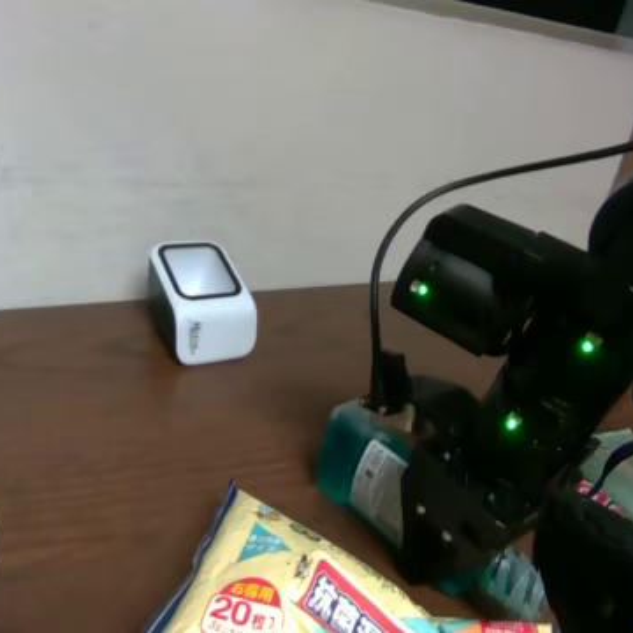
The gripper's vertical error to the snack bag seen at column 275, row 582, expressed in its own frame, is 18 centimeters down.
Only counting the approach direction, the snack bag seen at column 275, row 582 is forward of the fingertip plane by 13 centimeters.
